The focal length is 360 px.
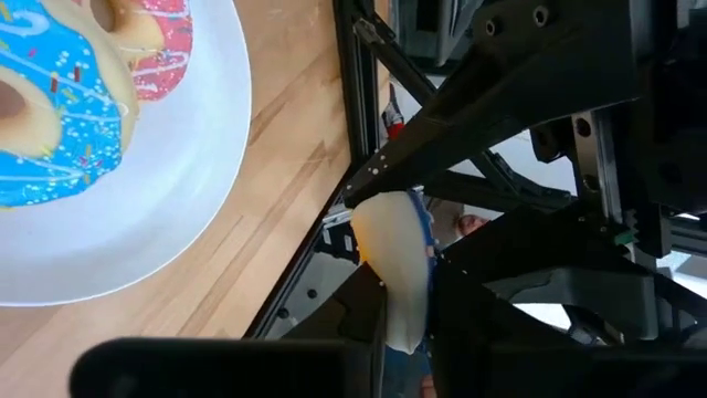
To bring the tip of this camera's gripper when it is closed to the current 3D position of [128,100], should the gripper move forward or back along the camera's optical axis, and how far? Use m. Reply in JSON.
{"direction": "forward", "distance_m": 0.027}

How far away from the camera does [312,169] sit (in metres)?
0.428

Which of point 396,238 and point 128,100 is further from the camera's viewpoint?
point 128,100

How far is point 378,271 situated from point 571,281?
7.4 cm

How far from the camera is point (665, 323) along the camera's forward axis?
0.117 meters

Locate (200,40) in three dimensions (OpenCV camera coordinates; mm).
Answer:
(-98, -102, 222)

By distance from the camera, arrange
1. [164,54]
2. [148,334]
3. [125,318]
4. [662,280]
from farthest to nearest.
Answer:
[148,334] > [125,318] > [164,54] > [662,280]

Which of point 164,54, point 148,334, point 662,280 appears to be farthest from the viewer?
point 148,334

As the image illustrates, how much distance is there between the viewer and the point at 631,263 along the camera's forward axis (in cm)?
11.2

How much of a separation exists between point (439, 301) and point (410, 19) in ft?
2.385

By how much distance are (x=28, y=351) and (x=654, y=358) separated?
24.6 centimetres

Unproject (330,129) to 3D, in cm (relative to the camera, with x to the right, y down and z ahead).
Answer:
(-3.3, -9.2, 45.0)

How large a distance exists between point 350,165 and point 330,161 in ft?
0.257

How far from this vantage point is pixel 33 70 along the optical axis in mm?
111

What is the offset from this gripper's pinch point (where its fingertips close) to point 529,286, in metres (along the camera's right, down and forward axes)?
(0.048, 0.009, 0.010)

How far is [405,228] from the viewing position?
8.6cm

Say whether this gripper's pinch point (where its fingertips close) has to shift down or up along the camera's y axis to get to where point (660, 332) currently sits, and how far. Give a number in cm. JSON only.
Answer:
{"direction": "down", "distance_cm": 2.4}

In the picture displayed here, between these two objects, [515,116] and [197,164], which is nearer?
[515,116]

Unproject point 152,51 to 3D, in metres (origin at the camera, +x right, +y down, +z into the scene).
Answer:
(-0.097, -0.072, 0.169)

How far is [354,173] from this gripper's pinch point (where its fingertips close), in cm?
45.6

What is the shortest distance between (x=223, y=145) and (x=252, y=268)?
144 millimetres

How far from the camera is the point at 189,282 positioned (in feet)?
0.897

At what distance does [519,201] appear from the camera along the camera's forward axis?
47.7cm

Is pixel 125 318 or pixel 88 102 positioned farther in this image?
pixel 125 318

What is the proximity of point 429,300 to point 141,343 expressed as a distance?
0.200 feet

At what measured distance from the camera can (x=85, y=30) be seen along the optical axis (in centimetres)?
11.8

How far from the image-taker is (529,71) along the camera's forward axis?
0.090 meters
